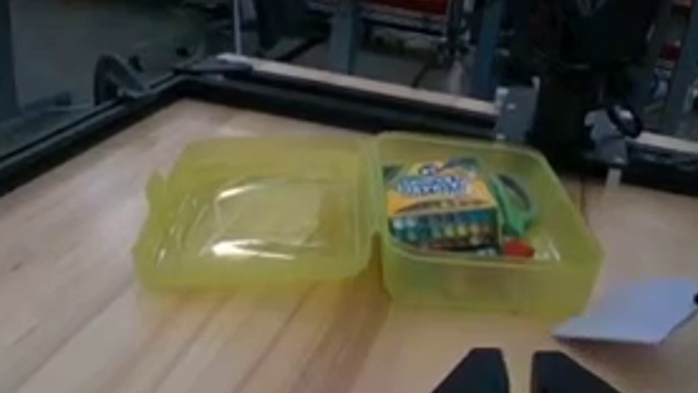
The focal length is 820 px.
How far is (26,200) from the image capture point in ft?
1.918

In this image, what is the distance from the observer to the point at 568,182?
722 millimetres

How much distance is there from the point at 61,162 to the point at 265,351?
28.4 centimetres

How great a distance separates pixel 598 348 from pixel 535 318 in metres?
0.044

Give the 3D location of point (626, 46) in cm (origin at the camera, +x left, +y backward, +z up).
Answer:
(-23.2, -66.6, 12.5)

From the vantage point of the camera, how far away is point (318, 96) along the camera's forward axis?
0.835 m

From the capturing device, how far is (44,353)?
430 mm

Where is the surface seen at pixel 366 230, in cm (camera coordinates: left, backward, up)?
(-1.3, -53.8, -2.3)

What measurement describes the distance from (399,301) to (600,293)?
14.3cm

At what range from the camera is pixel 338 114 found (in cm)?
79.8

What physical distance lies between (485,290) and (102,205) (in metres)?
0.276

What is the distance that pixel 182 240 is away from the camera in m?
0.540

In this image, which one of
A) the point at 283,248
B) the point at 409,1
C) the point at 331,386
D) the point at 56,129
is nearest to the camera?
the point at 331,386

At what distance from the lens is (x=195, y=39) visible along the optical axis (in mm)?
4053

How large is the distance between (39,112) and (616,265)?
2805 mm

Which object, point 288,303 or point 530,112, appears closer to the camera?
point 288,303

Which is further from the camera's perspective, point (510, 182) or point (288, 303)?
point (510, 182)

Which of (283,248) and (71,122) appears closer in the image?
(283,248)

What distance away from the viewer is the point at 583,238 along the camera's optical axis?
52.0 cm

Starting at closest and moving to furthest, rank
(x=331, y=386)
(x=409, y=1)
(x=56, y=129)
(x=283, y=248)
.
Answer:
(x=331, y=386) → (x=283, y=248) → (x=56, y=129) → (x=409, y=1)

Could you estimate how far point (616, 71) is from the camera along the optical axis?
27.36 inches

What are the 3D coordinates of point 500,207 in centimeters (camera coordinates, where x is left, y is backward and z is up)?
(-10.8, -57.1, -0.8)

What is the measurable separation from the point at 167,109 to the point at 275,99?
10.1cm
